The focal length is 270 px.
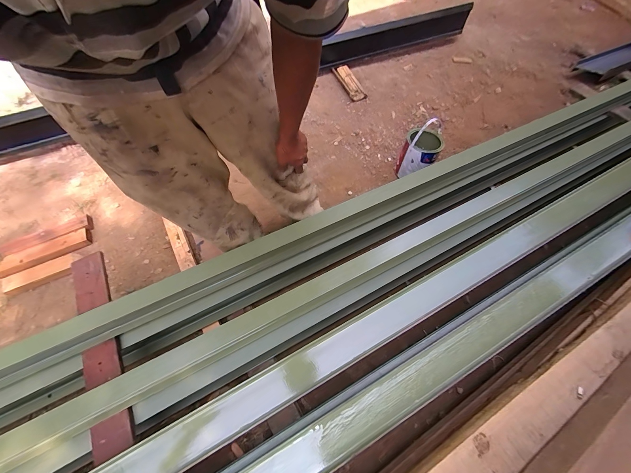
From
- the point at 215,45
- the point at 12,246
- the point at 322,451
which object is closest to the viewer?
the point at 215,45

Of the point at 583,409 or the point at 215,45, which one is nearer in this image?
the point at 215,45

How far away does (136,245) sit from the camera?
1172 mm

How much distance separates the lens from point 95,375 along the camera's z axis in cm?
71.4

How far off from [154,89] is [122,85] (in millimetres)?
42

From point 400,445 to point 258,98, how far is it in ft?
3.43

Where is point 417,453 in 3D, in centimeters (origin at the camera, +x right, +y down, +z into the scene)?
(27.0, 57.8, 72.1)

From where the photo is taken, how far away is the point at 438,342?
2.465 ft

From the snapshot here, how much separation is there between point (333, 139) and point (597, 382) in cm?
134.3

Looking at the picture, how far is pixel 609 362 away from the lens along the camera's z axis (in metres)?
0.70

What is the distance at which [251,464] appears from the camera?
0.64 meters

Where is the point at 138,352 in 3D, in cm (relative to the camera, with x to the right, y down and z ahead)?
(-56.2, 36.8, 85.2)

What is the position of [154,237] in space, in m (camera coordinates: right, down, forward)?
(-0.710, 0.005, 1.188)

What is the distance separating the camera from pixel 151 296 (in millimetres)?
903

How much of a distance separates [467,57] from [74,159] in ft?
8.41

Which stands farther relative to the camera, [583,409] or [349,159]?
[349,159]

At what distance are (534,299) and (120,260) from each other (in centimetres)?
155.3

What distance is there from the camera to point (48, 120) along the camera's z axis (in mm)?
1463

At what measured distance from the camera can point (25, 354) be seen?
0.70 meters

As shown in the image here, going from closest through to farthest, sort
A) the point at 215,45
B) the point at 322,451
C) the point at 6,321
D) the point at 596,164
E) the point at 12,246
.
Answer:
the point at 215,45, the point at 322,451, the point at 6,321, the point at 12,246, the point at 596,164

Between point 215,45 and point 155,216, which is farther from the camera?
point 155,216

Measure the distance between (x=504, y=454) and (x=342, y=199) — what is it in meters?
1.01

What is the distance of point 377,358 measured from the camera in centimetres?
96.2
